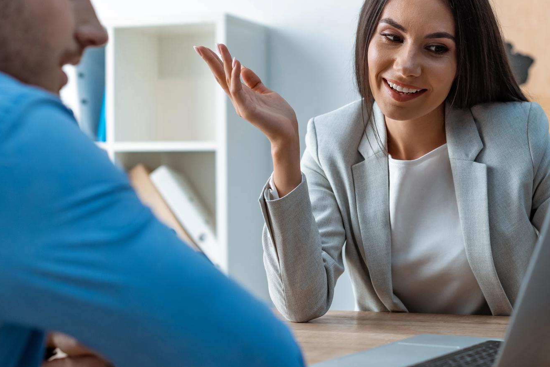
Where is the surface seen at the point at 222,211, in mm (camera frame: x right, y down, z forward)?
(-183, 96, 2532)

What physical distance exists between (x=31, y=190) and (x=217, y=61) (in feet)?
2.86

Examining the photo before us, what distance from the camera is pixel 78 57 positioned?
72 cm

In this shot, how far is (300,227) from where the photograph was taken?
129cm

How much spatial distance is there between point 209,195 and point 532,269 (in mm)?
2235

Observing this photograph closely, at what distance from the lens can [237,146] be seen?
8.56 ft

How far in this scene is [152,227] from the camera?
0.55 metres

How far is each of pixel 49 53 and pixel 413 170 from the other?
1075mm

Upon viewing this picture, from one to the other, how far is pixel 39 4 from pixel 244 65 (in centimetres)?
209

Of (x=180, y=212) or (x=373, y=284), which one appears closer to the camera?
(x=373, y=284)

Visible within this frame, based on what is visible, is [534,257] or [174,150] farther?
[174,150]

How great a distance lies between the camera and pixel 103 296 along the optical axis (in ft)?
1.70

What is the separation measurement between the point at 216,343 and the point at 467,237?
100 cm

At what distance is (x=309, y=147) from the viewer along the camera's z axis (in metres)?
1.64

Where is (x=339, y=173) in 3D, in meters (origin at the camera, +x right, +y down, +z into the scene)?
(0.14, -0.02, 1.57)

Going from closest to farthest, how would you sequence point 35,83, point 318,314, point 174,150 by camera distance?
point 35,83 < point 318,314 < point 174,150

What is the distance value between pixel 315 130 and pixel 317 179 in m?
0.13

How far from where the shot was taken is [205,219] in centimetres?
266

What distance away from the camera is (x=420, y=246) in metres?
1.54

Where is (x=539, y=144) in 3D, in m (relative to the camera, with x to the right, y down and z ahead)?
(0.55, -0.08, 1.46)

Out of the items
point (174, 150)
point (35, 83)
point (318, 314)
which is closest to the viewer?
point (35, 83)

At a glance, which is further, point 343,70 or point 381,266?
point 343,70

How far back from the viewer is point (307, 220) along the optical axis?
1297 millimetres
